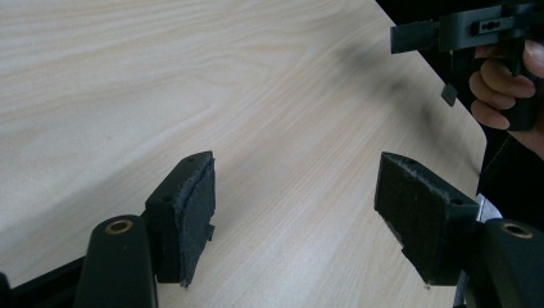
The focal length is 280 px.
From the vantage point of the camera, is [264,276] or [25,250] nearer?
[25,250]

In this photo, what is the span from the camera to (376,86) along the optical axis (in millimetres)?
292

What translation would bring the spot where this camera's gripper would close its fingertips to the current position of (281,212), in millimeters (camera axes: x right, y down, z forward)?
(-4, 30, 59)

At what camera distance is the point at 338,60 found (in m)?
0.275

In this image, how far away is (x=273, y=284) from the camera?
150mm

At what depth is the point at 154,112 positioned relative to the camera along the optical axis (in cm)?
15.8

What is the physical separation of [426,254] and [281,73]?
0.180 metres

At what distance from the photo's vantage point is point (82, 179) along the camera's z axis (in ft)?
0.415

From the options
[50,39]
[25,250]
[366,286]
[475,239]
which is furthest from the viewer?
[366,286]

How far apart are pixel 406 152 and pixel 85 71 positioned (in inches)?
10.34

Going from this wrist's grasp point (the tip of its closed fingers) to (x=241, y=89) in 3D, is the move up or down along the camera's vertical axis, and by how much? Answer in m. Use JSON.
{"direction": "up", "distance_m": 0.052}

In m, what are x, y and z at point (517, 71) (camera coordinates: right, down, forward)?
(0.189, -0.063, 0.211)

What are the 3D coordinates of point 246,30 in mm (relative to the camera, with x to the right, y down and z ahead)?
(-19, -101, 226)

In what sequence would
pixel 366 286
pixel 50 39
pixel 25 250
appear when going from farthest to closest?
pixel 366 286, pixel 50 39, pixel 25 250

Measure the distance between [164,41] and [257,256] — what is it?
14.6cm

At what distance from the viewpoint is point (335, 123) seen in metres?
0.233

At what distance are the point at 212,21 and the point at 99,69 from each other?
0.311ft

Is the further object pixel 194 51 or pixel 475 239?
pixel 194 51

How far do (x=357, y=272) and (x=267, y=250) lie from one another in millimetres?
66

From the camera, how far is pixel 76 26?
155mm

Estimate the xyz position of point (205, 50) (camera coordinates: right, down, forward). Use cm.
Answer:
(-4.6, -7.2, 19.5)

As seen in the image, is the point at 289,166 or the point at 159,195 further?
the point at 289,166

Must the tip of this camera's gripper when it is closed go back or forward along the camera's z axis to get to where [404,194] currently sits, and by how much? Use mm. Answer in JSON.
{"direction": "back", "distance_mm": 28}

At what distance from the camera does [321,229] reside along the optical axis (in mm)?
180

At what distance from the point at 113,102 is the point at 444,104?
1.238 ft

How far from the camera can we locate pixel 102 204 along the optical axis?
126 mm

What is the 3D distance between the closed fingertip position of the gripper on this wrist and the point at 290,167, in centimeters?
7.7
